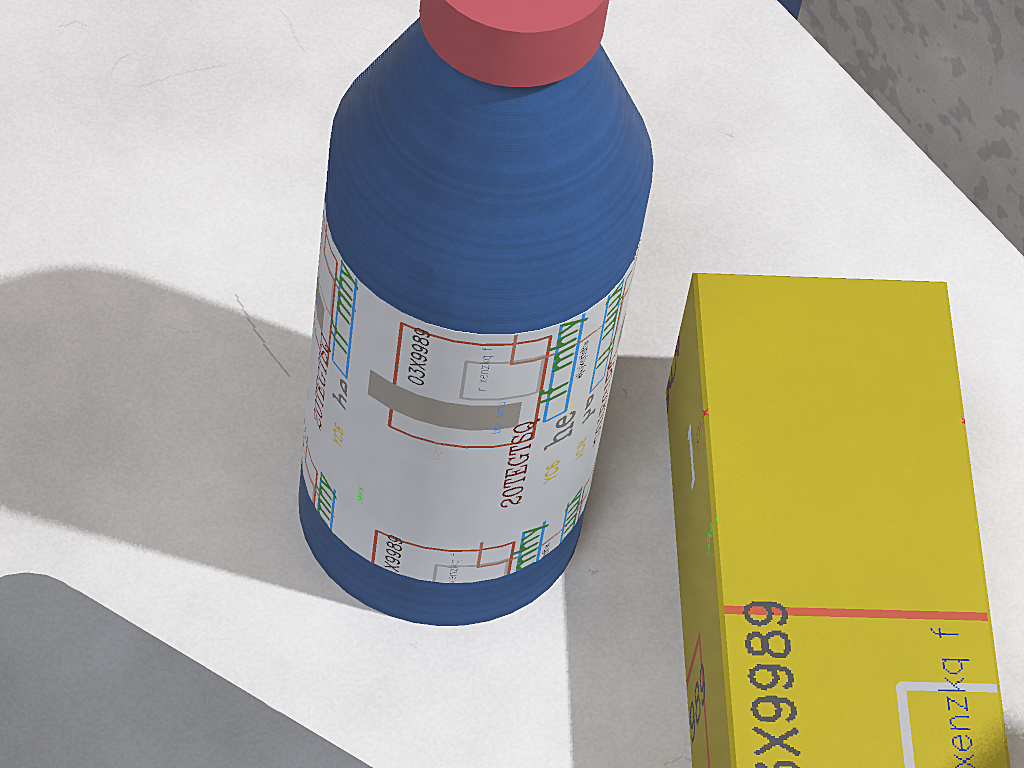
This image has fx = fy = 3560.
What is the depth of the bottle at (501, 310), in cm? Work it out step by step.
True span ≈ 5.4 cm
Opposite edges: (316, 292), (623, 323)
Apparent span = √((623 − 316)² + (323 − 292)²) = 309 px
Depth = focal length × true span / apparent span = 3560 × 5.4 / 309 = 62.2 cm
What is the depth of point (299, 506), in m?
0.68
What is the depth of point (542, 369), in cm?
60.8
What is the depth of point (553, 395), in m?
0.62
